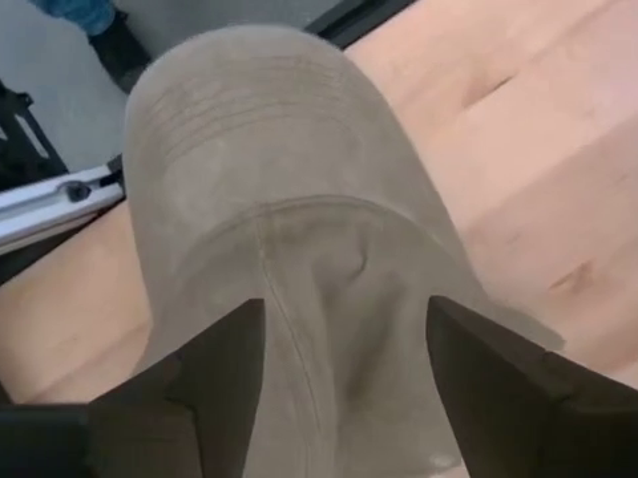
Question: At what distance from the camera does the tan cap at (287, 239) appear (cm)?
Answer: 15.4 centimetres

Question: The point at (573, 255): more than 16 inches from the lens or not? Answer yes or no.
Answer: no

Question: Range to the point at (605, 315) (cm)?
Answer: 20.4 centimetres

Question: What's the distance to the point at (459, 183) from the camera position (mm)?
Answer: 206 millimetres

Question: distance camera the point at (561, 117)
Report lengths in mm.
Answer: 205 millimetres

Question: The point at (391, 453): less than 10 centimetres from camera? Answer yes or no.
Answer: no

